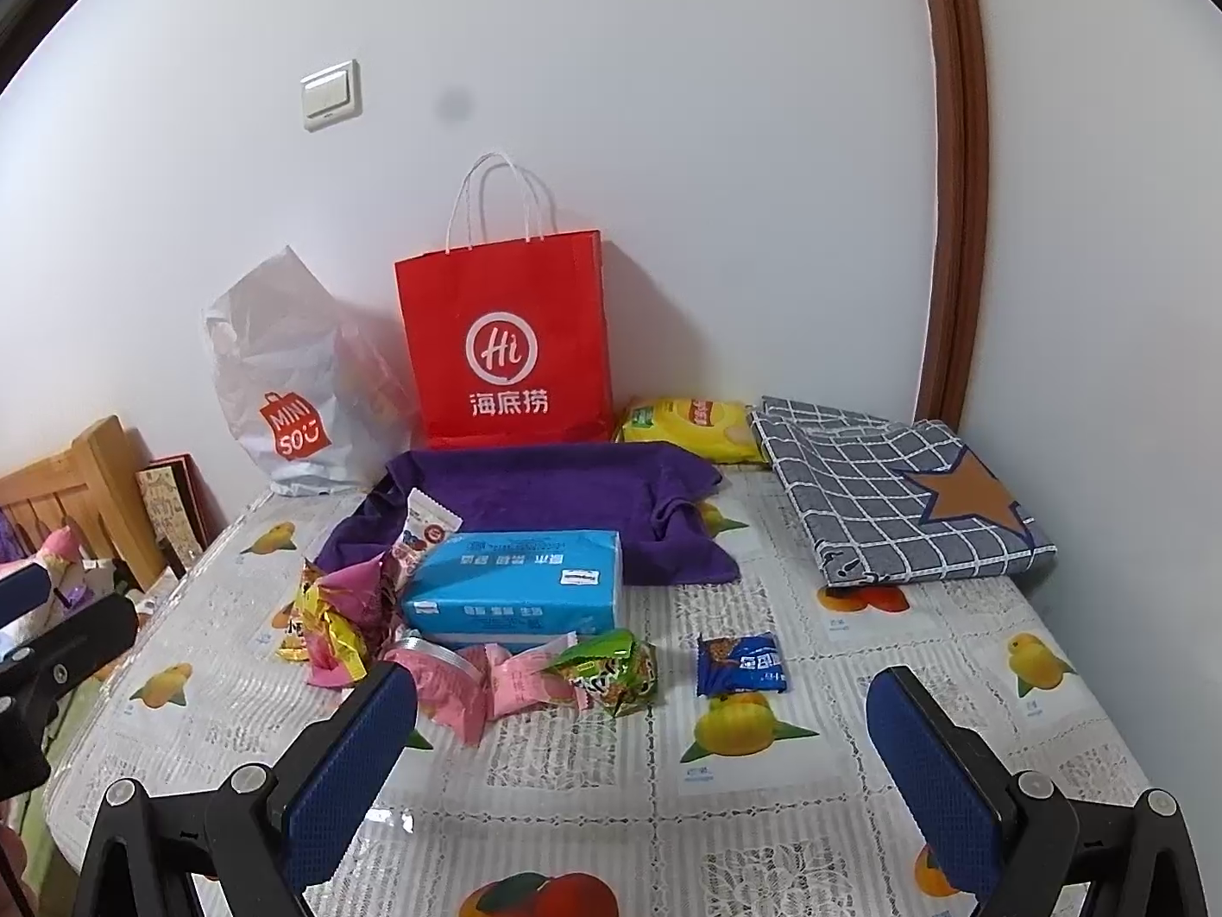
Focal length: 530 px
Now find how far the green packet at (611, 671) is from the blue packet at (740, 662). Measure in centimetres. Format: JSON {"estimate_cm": 9.4}
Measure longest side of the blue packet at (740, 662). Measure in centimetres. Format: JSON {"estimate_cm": 6.1}
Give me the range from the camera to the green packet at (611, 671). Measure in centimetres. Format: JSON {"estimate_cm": 31.4}
